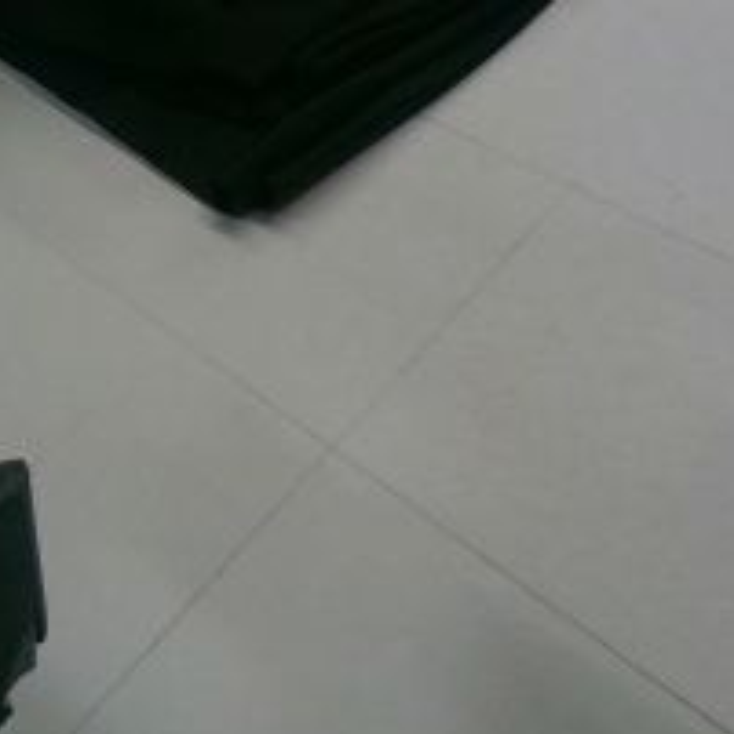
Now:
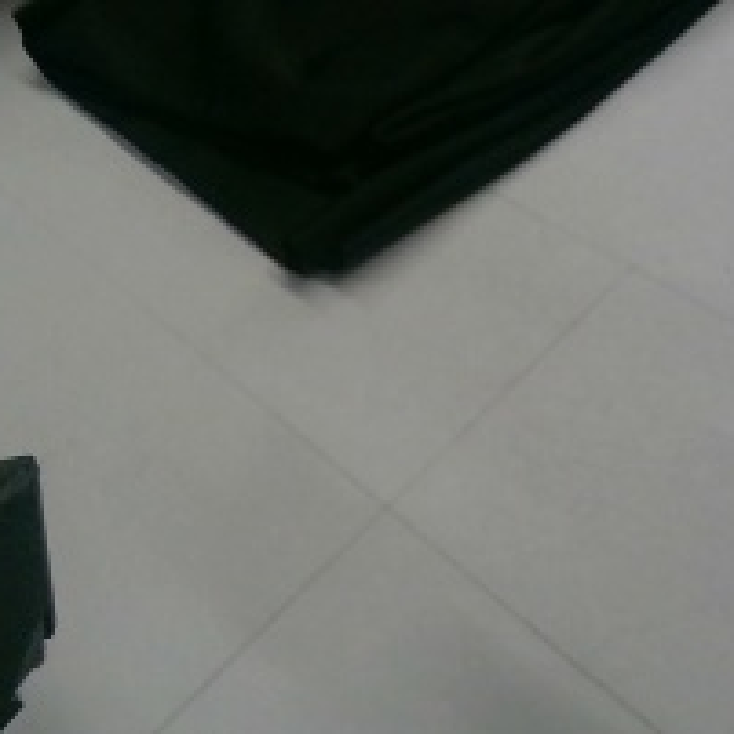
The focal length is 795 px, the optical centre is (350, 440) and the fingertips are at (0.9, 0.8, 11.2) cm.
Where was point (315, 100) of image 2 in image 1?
[234, 31]
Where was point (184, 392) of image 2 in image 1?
[116, 345]
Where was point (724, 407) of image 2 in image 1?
[671, 323]
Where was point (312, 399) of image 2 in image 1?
[249, 343]
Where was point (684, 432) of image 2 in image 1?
[632, 351]
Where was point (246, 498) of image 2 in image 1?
[187, 449]
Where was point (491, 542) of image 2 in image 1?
[440, 476]
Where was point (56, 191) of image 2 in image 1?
out of view
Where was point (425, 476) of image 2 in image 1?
[370, 414]
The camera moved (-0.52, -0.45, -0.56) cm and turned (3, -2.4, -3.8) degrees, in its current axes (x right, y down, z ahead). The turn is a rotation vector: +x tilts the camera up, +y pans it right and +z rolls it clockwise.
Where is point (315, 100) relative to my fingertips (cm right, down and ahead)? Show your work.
Match in image 1: (234, 31)
Lens distortion: small, but there's too little parallax to triangulate reliably
Estimated depth: about 22.7 cm
Right of the camera = (x - centre x) * depth / focal length = (315 - 350) * 22.7 / 795 = -1.0 cm
Down from the camera = (y - centre y) * depth / focal length = (100 - 440) * 22.7 / 795 = -9.7 cm
From the fingertips = (right, down, depth) - fingertips = (-1.0, -9.7, 22.7) - (0.9, 0.8, 11.2) = (-1.9, -10.5, 11.5) cm
If I closed now, would that point be between the fingertips? no
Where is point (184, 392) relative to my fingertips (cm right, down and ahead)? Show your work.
Match in image 1: (116, 345)
Lens distortion: small
With the camera's turn undone = (116, 345) rotated by (-3, 2.4, 3.8) degrees = (158, 374)
Shift in x = 158 - 184 = -26 px
Pixels from centre = 158 - 350 = -192 px
Depth = (focal length * move right - pixels from centre * move ahead) / shift = (795 * (-0.52) - (-192) * (-0.56)) / (-26) = (-413.4 - 107.52) / (-26) = -520.92 / (-26) = 20.0 cm
Right of the camera = (x - centre x) * depth / focal length = (184 - 350) * 20.0 / 795 = -4.2 cm
Down from the camera = (y - centre y) * depth / focal length = (392 - 440) * 20.0 / 795 = -1.2 cm
From the fingertips = (right, down, depth) - fingertips = (-4.2, -1.2, 20.0) - (0.9, 0.8, 11.2) = (-5.1, -2.0, 8.8) cm
If I closed now, would that point be between the fingertips? no
